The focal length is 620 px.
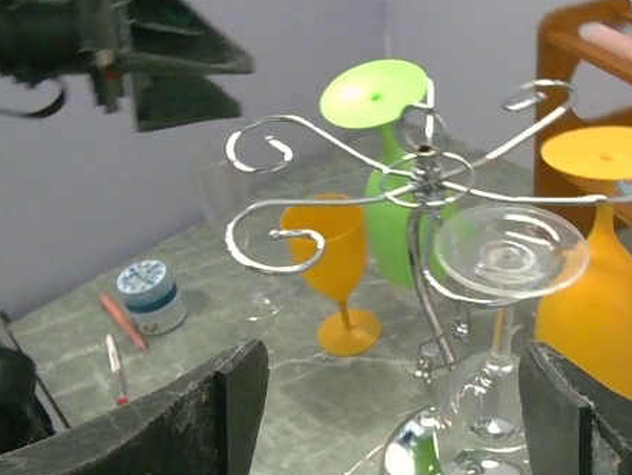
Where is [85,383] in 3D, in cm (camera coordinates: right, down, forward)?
(-26.0, 16.9, 75.4)

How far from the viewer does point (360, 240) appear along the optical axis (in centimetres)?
62.1

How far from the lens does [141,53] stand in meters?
0.40

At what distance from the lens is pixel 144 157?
36.33 inches

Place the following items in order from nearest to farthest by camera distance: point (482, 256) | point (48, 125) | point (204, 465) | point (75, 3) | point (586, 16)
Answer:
point (204, 465) < point (482, 256) < point (75, 3) < point (586, 16) < point (48, 125)

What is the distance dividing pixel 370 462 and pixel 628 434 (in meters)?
0.54

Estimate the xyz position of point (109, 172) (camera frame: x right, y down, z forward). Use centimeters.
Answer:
(-27.3, -8.5, 90.2)

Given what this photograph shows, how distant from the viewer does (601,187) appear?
0.32 metres

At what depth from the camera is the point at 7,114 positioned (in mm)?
804

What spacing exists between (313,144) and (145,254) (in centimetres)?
33.1

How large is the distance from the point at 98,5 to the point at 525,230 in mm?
270

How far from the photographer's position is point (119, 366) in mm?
761

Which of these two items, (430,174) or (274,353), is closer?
(430,174)

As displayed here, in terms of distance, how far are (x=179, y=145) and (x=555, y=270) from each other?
76.5 centimetres

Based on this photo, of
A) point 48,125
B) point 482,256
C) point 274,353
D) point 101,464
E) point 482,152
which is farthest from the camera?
point 482,152

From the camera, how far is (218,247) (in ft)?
3.02

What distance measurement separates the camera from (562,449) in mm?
98

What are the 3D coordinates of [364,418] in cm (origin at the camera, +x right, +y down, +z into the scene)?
(5.1, 18.4, 62.5)

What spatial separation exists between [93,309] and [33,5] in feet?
1.79

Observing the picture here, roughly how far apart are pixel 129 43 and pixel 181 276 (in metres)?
0.52

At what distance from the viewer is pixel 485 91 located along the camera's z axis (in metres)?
0.95

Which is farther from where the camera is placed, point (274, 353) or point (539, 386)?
point (274, 353)

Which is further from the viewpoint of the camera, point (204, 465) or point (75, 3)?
point (75, 3)
